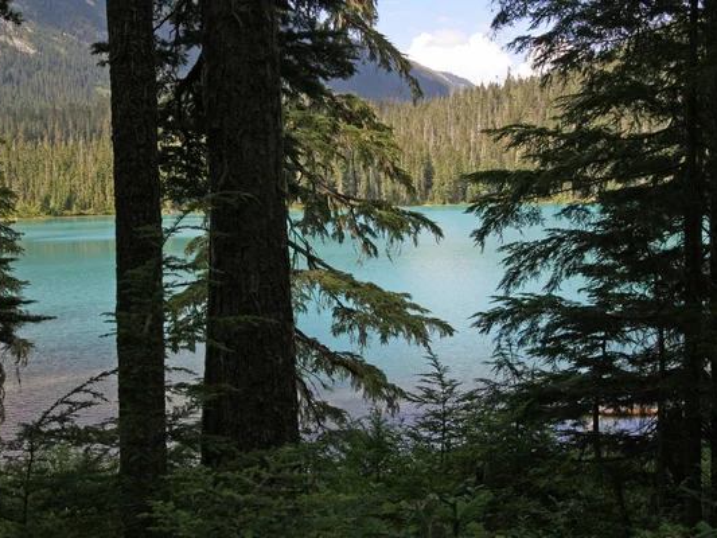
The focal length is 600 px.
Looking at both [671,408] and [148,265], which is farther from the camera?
[671,408]

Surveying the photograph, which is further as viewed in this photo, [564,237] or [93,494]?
[564,237]

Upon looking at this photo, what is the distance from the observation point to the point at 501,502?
3.36 m

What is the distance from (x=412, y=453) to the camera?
3.87 metres

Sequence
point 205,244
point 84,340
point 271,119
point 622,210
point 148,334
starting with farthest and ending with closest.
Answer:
1. point 84,340
2. point 205,244
3. point 622,210
4. point 271,119
5. point 148,334

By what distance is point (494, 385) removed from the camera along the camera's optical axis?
4.97m

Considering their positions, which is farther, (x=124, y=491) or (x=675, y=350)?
(x=675, y=350)

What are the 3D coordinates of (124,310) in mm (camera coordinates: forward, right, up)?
(3770, -1473, -258)

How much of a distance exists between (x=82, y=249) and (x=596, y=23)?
4694cm

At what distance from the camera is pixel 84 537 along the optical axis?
233 centimetres

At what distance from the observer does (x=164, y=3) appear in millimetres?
5541

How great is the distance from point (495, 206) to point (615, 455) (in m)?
2.43

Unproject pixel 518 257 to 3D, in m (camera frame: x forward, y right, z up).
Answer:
(4.75, 1.27, 0.09)

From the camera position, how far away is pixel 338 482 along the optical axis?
3.13 metres

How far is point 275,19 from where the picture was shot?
135 inches

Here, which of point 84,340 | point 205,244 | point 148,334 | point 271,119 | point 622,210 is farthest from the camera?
point 84,340

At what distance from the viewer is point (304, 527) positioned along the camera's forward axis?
1812mm

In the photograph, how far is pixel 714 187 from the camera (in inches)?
157

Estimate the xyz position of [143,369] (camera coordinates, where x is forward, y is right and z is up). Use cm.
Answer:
(246, -88, -41)

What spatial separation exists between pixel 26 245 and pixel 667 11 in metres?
54.0

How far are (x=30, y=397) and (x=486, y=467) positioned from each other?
41.1 feet

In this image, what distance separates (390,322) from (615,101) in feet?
8.74

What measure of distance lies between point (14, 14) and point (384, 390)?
571 centimetres
